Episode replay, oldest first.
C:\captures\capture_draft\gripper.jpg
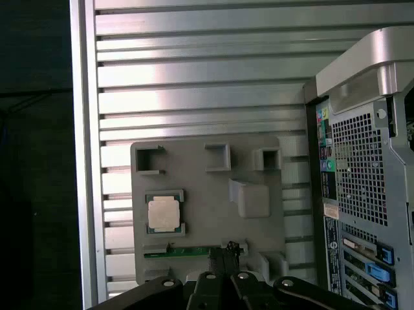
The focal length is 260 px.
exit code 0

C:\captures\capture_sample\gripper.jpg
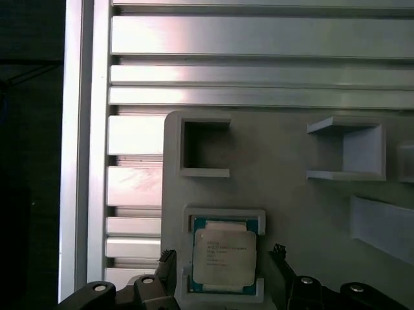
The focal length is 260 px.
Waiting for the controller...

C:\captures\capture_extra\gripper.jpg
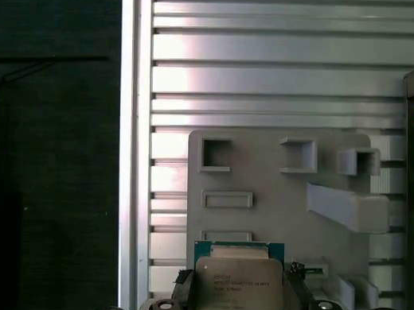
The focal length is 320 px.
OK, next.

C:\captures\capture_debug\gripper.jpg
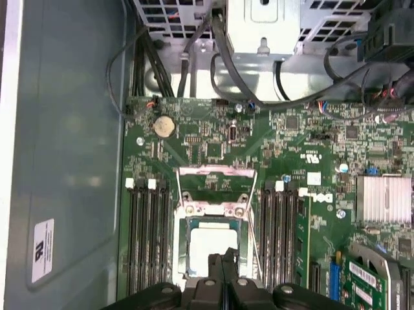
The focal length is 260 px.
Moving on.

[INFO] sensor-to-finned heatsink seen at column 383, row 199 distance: 0.235 metres.
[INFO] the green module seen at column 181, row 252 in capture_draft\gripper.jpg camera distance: 0.358 metres.
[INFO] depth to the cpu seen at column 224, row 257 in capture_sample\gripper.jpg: 0.175 metres.
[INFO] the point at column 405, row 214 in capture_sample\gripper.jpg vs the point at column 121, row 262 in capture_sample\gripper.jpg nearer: The point at column 405, row 214 in capture_sample\gripper.jpg.
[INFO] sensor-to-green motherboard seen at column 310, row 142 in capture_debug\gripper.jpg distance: 0.247 metres.
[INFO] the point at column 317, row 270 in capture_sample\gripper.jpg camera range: 0.189 metres.
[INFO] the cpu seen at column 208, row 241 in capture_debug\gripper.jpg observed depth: 0.237 metres.
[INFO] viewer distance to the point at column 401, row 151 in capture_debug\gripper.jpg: 0.244 metres.
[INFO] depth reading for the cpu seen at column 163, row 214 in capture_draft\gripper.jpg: 0.350 metres.
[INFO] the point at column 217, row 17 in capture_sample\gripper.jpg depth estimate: 0.200 metres.
